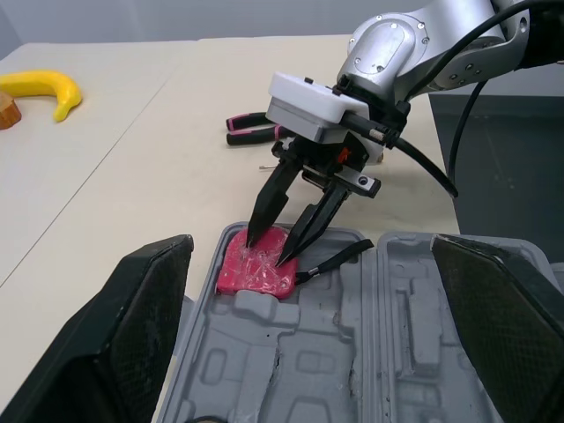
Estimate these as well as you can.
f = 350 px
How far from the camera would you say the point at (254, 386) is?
~211 mm

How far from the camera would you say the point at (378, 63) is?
~233 mm

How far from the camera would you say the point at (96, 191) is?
~378 mm

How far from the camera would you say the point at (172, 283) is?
~81 mm

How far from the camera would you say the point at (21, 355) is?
~254 mm

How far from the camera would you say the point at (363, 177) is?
~230 mm

